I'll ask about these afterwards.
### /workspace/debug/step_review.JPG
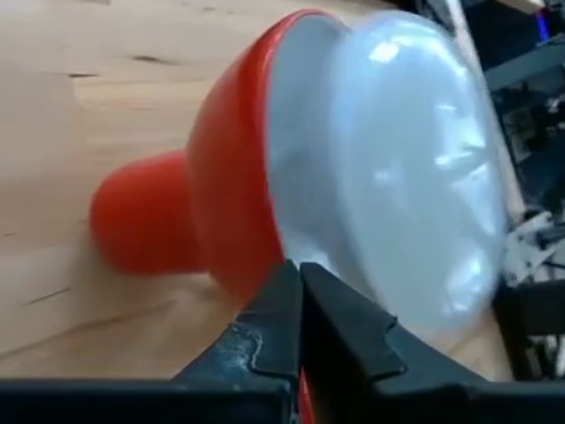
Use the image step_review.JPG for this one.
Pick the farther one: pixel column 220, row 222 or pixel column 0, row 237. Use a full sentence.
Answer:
Given pixel column 220, row 222 and pixel column 0, row 237, the farther one from the lens is pixel column 0, row 237.
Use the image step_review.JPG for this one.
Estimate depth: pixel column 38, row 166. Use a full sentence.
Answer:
The z-distance from the camera to pixel column 38, row 166 is 22.0 cm.
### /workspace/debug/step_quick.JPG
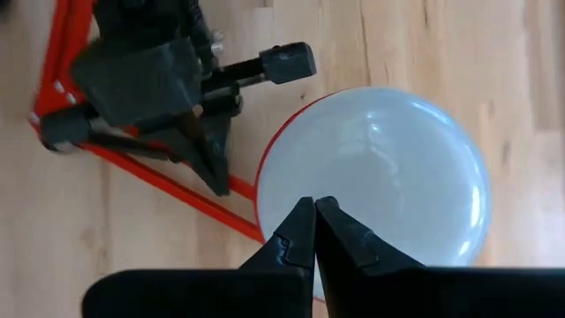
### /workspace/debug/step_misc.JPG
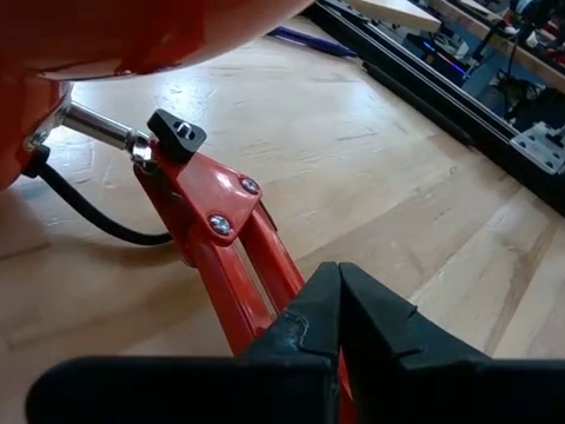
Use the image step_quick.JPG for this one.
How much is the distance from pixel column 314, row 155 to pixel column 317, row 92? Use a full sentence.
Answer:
The direct distance between pixel column 314, row 155 and pixel column 317, row 92 works out to 15.0 cm.
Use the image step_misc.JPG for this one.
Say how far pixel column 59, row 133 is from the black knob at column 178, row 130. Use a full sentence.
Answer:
A string stretched from pixel column 59, row 133 to the black knob at column 178, row 130 would measure 6.4 cm.
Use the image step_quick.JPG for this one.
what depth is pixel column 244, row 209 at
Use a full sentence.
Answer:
Pixel column 244, row 209 sits 27.6 cm from the camera.
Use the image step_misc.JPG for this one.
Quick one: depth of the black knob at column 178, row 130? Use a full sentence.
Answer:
The black knob at column 178, row 130 has a depth from the camera of 12.7 cm.
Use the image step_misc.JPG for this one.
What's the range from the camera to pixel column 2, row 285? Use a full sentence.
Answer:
Pixel column 2, row 285 is at a depth of 11.7 cm.
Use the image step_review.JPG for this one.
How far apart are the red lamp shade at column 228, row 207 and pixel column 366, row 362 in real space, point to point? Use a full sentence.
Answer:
The real-world distance between the red lamp shade at column 228, row 207 and pixel column 366, row 362 is approximately 7.7 cm.
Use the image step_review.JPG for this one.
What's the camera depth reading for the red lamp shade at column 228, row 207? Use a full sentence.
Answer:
The depth of the red lamp shade at column 228, row 207 is 13.3 cm.
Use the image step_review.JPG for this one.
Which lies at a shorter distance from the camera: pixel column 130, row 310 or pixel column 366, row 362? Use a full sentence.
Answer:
Between pixel column 130, row 310 and pixel column 366, row 362, the one closer to the camera is pixel column 366, row 362.
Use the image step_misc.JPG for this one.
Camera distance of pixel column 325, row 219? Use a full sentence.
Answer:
The range from the camera to pixel column 325, row 219 is 18.9 cm.
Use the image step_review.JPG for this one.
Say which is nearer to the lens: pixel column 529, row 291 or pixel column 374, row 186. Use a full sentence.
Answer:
Out of pixel column 529, row 291 and pixel column 374, row 186, closest to the camera is pixel column 374, row 186.
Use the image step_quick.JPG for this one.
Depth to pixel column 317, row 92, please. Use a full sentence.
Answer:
From the look of it, pixel column 317, row 92 is 28.1 cm from the camera.
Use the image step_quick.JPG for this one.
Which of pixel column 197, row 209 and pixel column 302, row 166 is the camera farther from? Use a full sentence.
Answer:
Of the two, pixel column 197, row 209 and pixel column 302, row 166, the farther is pixel column 197, row 209.
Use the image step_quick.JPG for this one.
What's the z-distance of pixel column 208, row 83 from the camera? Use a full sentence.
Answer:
The camera sees pixel column 208, row 83 at a depth of 21.0 cm.
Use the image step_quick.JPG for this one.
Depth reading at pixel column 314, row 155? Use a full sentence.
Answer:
Relative to the camera, pixel column 314, row 155 sits at a depth of 14.7 cm.
